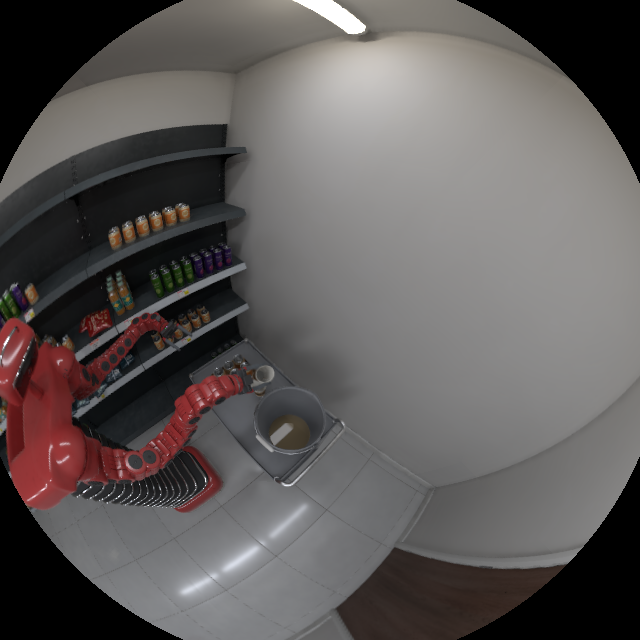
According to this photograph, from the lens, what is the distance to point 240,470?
134.0 centimetres

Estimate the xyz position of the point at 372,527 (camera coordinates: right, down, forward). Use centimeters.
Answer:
(43.4, 171.7, 108.5)

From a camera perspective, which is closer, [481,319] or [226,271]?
[481,319]

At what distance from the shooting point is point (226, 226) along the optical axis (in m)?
1.473

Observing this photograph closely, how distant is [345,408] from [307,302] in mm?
914

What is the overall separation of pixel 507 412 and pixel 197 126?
2.332 m

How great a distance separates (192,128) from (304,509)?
2803mm

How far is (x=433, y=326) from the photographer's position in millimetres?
781

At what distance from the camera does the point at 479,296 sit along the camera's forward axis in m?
0.594

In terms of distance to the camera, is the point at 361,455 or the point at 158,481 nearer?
the point at 158,481

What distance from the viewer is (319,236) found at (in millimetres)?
958

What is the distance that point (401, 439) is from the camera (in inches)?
50.35

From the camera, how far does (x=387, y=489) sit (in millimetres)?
1354

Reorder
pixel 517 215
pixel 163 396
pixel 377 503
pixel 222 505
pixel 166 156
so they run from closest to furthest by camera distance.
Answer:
pixel 517 215
pixel 166 156
pixel 222 505
pixel 377 503
pixel 163 396

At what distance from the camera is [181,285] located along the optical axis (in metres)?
1.109

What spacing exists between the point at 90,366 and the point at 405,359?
1492 millimetres

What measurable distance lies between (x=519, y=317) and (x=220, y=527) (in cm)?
224.9

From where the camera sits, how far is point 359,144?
596 millimetres

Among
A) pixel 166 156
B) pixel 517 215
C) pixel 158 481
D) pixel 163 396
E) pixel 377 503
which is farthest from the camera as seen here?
pixel 163 396

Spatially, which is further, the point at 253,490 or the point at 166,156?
the point at 253,490

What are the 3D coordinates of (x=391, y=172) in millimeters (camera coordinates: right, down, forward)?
(256, -529, 592)

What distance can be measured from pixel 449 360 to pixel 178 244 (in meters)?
1.766

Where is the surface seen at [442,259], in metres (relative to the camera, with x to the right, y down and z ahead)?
(0.436, -0.215, 0.637)
